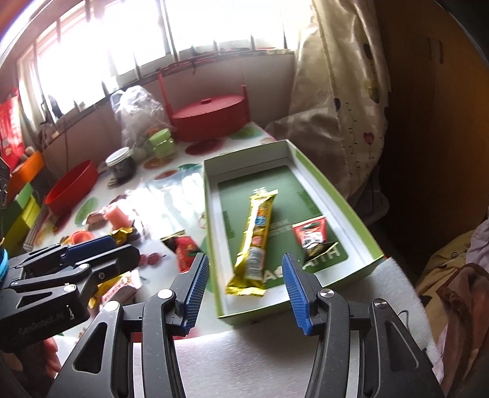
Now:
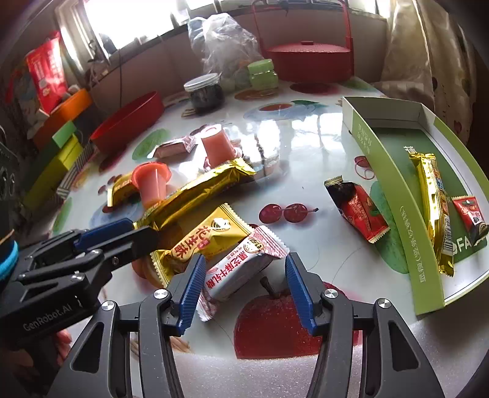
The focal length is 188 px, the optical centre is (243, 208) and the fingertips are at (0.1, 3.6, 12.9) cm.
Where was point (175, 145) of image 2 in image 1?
[98, 215]
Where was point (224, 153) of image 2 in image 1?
[120, 222]
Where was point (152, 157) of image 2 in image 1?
[85, 224]
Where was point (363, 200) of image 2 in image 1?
[183, 247]
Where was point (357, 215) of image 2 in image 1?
[178, 257]
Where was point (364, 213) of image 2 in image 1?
[181, 256]
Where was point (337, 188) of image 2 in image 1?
[168, 241]
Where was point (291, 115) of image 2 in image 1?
[173, 181]
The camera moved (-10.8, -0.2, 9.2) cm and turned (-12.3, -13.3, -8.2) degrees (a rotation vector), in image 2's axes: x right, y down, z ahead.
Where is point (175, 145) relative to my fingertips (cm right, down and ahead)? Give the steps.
Match in image 1: (98, 215)
Lens distortion: too large to triangulate
Depth ≈ 23.4 cm
Right of the camera ≈ -9.2 cm
Down from the camera ≈ -8.4 cm
Offset = (right, down, depth) − fingertips = (-9.2, -8.4, 23.4) − (0.1, 3.6, 12.9) = (-9.3, -12.0, 10.5) cm
Between the fingers? no
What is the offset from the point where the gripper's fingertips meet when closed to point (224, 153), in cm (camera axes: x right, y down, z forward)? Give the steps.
Match in image 1: (120, 222)
Lens distortion: too large to triangulate
Depth ≈ 18.7 cm
Right of the camera ≈ -2.0 cm
Down from the camera ≈ -5.6 cm
Offset = (right, down, depth) − fingertips = (-2.0, -5.6, 18.7) − (0.1, 3.6, 12.9) = (-2.1, -9.2, 5.8) cm
Between the fingers? no
